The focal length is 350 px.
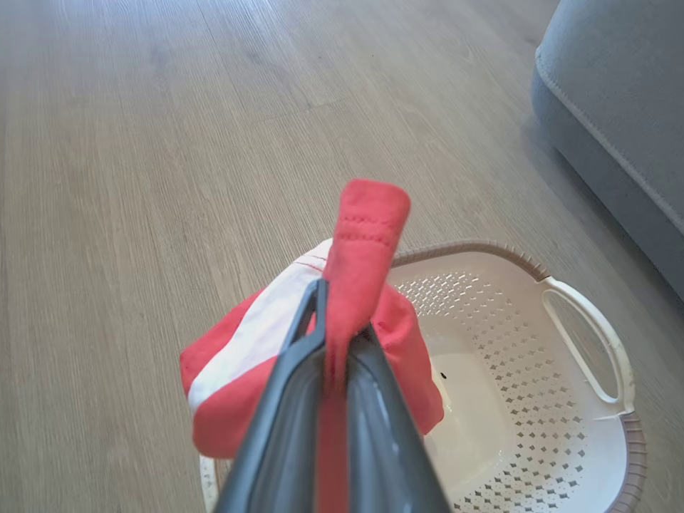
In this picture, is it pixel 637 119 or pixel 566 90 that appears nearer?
pixel 637 119

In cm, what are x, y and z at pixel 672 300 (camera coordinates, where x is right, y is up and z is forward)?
(45.2, -6.0, 46.3)

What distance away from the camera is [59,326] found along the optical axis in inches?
16.29

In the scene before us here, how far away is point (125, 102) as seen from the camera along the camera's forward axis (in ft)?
1.841

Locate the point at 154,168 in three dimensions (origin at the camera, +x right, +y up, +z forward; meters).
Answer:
(-0.280, 0.131, 0.510)

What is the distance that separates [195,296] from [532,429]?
0.402 metres

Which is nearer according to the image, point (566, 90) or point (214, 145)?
point (566, 90)

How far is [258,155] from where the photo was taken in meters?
0.529

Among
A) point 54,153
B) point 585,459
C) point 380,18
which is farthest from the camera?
point 380,18

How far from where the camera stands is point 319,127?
557mm

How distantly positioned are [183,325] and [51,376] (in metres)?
0.153

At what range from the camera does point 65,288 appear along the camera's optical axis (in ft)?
1.419

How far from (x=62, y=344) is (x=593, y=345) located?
645 millimetres

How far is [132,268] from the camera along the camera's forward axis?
447mm

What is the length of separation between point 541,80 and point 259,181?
16.49 inches

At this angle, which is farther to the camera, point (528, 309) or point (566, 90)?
point (566, 90)

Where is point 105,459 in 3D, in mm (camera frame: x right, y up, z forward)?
(-246, -212, 359)

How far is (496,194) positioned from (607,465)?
0.365 metres

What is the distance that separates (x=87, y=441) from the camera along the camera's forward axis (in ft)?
1.200

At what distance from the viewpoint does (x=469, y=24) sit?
691 mm

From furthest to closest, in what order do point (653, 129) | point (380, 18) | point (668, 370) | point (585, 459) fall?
1. point (380, 18)
2. point (668, 370)
3. point (653, 129)
4. point (585, 459)

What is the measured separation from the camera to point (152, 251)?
0.458m

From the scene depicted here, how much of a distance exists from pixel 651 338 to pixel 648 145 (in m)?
0.247
